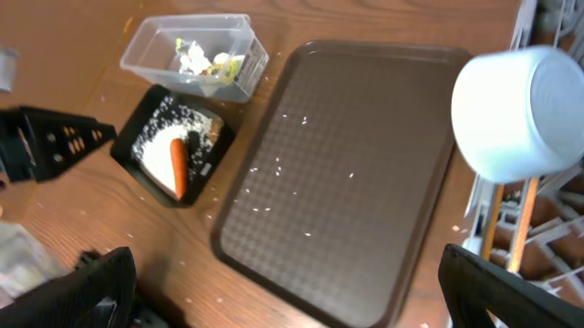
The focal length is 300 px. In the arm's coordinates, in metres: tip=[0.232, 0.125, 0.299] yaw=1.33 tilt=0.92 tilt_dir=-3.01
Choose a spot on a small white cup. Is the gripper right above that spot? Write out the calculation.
Small white cup: at (517, 95)
Going straight down, the gripper lands at: (402, 286)
Offset right in the image ≈ 0.117 m
Offset up in the image ≈ 0.124 m
Image right, in the arm's axes = (cos(yaw), sin(yaw)) = (cos(1.33), sin(1.33)) = (0.238, 0.971)
Image up, in the arm's axes = (-sin(yaw), cos(yaw)) = (-0.971, 0.238)
Move = offset right × image right + offset up × image up = 0.117 × (0.238, 0.971) + 0.124 × (-0.971, 0.238) = (-0.093, 0.143) m
New position = tip + move = (0.232, 0.125) + (-0.093, 0.143) = (0.139, 0.268) m
Distance to move = √((-0.093)² + 0.143²) = 0.171 m
Lined up (within 0.02 m)? 0.171 ≥ 0.02, so no
